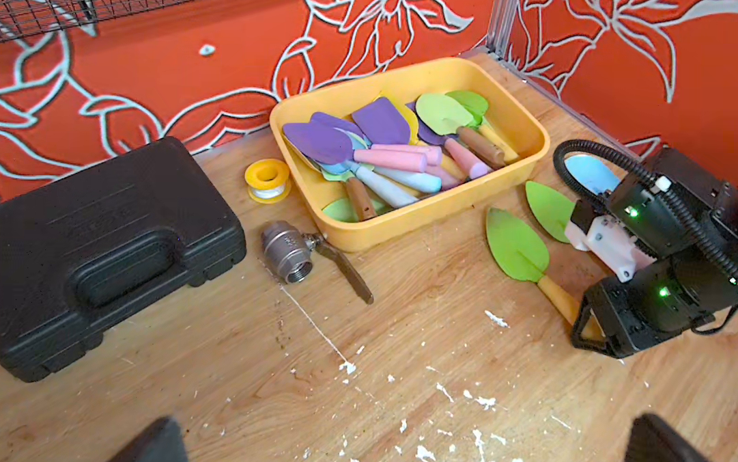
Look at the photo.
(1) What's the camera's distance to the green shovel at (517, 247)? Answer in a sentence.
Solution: The depth at the green shovel at (517, 247) is 0.588 metres.
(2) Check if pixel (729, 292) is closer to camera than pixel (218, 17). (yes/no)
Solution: Yes
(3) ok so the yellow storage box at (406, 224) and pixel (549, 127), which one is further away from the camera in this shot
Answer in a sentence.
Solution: Of the yellow storage box at (406, 224) and pixel (549, 127), the more distant from the viewpoint is pixel (549, 127).
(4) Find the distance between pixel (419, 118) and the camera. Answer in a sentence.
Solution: Relative to the camera, pixel (419, 118) sits at a depth of 0.696 metres.
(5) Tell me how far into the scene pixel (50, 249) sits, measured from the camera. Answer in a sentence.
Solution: Pixel (50, 249) has a depth from the camera of 0.500 metres.
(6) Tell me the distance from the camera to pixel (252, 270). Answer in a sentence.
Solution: Pixel (252, 270) sits 0.567 metres from the camera.
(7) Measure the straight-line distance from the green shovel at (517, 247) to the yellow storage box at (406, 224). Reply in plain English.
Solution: Straight-line distance, the green shovel at (517, 247) to the yellow storage box at (406, 224): 0.148 metres.
